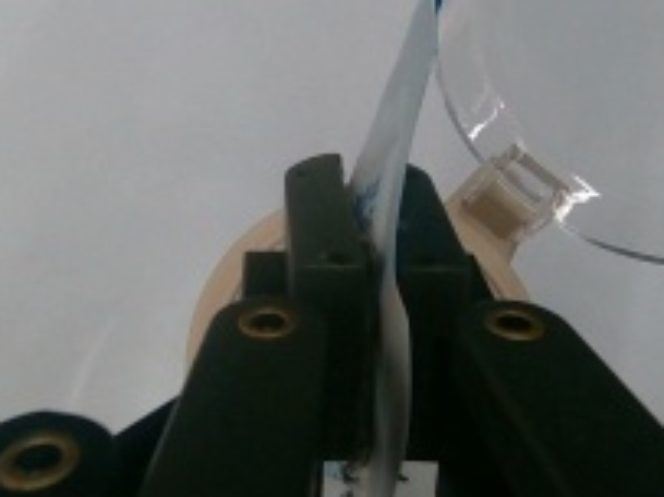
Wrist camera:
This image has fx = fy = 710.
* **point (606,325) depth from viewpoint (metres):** 0.27
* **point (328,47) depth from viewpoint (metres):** 0.28
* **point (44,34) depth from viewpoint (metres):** 0.26
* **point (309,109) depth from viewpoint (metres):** 0.27
